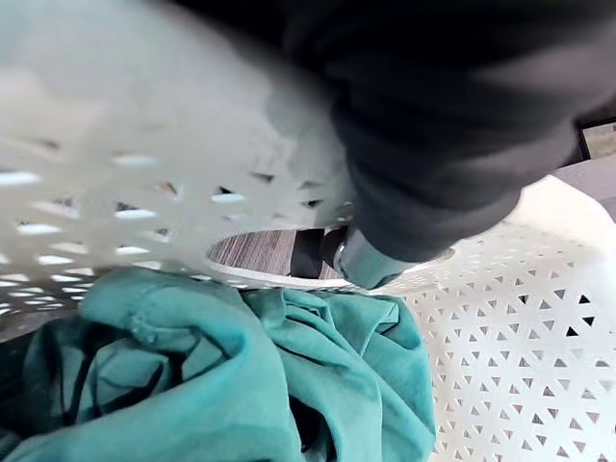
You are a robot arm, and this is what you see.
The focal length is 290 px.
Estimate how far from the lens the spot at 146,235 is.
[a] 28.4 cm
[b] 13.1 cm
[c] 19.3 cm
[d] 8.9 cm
[d]
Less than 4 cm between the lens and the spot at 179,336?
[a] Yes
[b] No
[b]
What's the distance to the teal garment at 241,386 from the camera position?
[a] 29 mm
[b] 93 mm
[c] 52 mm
[b]
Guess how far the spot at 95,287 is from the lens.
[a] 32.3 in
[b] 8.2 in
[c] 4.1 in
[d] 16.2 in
[c]
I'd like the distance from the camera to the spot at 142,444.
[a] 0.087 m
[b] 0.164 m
[a]
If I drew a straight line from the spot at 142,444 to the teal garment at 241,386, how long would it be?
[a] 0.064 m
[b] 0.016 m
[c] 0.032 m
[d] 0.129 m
[c]
